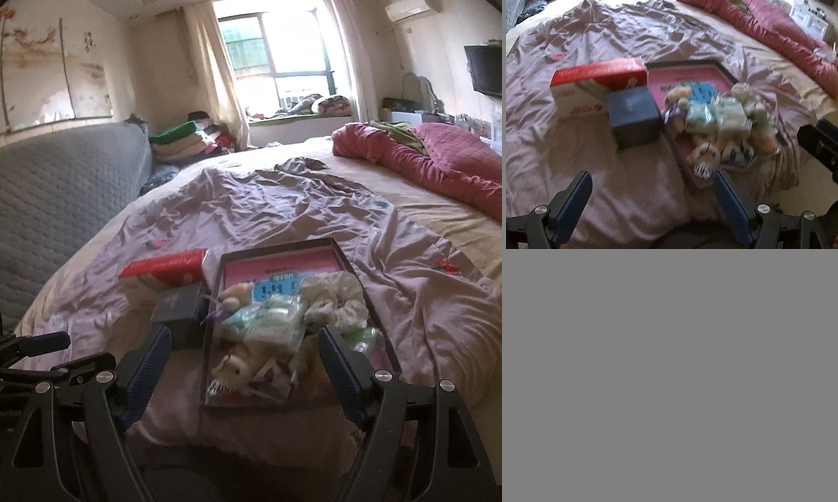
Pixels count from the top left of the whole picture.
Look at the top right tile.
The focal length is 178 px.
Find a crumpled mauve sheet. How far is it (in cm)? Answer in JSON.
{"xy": [612, 38], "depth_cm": 53.4}
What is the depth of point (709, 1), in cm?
89.0
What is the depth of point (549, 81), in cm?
38.2
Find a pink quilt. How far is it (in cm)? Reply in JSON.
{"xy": [771, 27], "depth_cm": 66.0}
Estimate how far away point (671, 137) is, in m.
0.267
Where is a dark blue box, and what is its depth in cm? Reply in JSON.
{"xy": [634, 116], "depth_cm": 25.8}
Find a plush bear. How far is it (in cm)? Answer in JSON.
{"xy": [676, 98], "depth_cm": 29.4}
